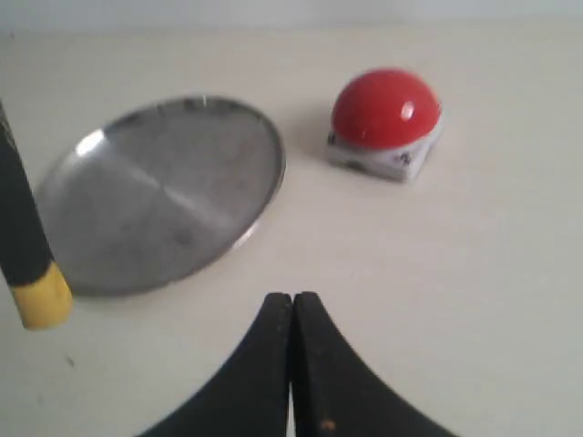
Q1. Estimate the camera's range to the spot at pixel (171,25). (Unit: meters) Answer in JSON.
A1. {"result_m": 0.673}

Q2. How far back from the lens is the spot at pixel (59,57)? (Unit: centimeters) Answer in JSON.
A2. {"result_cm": 70.4}

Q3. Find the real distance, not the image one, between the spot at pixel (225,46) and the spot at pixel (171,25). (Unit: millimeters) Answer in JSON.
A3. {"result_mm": 121}

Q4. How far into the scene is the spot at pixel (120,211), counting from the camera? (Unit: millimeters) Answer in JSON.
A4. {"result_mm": 444}

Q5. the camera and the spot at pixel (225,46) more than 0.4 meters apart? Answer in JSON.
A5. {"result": true}

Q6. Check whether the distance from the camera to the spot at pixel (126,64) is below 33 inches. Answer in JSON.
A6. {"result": true}

